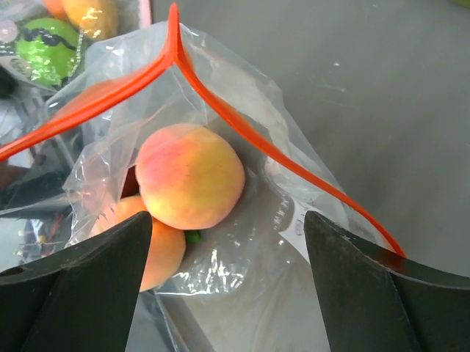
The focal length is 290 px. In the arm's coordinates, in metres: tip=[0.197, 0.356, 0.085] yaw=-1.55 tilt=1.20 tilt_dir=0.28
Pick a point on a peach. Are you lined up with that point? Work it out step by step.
Peach: pixel (189, 172)
Where the gripper would land if lowered straight down: (283, 227)
Gap right in the picture ≈ -0.042 m
Gap up in the picture ≈ 0.034 m
Picture right, in the arm's axes = (cos(yaw), sin(yaw)) = (cos(-1.55), sin(-1.55)) = (0.021, -1.000)
Picture up, in the arm's axes = (-sin(yaw), cos(yaw)) = (1.000, 0.021)
Move = gap right × picture right + gap up × picture up = -0.042 × (0.021, -1.000) + 0.034 × (1.000, 0.021) = (0.033, 0.043) m
Goal = tip + move = (0.197, 0.356) + (0.033, 0.043) = (0.230, 0.399) m
Length of the move = √(0.033² + 0.043²) = 0.054 m
Lined up (within 0.02 m)? 0.054 ≥ 0.02, so no
